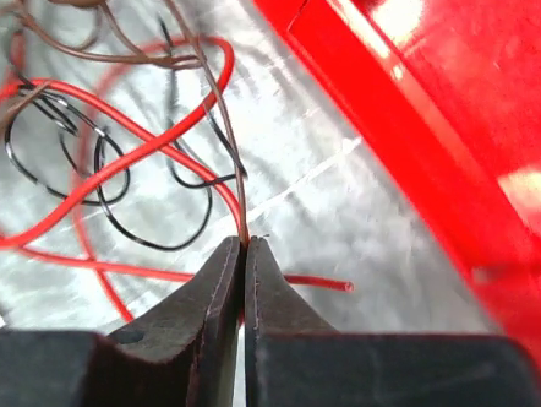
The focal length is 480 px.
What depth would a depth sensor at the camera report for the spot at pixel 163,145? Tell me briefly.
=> It's about 17.1 cm away.
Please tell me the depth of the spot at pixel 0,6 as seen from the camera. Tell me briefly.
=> About 19.4 cm from the camera.
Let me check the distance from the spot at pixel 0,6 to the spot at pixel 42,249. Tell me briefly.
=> About 10.3 cm apart.
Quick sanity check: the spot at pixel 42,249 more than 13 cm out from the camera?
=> yes
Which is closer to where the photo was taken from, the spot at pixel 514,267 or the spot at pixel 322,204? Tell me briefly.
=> The spot at pixel 514,267, I think.
